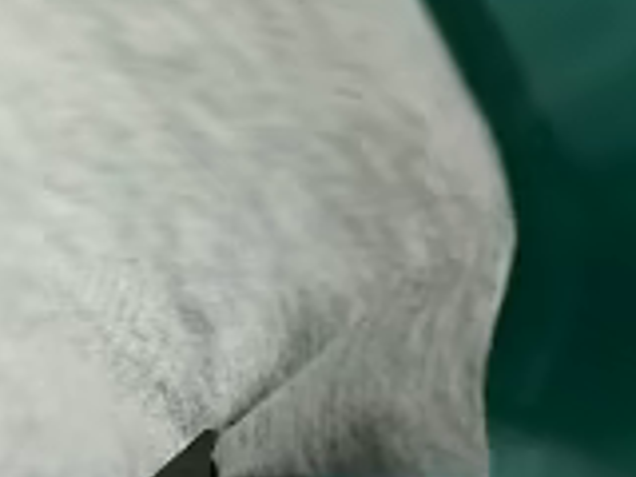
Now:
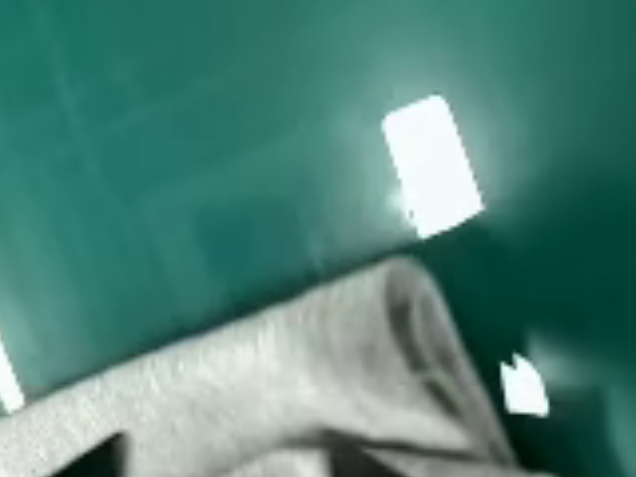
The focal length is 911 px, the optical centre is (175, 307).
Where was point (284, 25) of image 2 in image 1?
out of view
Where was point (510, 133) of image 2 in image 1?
out of view
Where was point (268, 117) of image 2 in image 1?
out of view
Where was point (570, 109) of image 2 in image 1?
out of view
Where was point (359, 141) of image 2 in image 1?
out of view
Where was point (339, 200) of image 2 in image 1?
out of view
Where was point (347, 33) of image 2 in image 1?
out of view
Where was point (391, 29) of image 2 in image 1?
out of view
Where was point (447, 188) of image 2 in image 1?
out of view
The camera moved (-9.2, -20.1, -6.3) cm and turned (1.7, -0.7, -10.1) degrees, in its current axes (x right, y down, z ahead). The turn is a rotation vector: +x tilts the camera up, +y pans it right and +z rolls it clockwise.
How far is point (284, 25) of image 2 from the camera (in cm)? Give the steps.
Match in image 1: out of view, so can't triangulate
Estimated depth ≈ 21.2 cm
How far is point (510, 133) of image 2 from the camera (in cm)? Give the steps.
Match in image 1: out of view, so can't triangulate
Estimated depth ≈ 19.1 cm
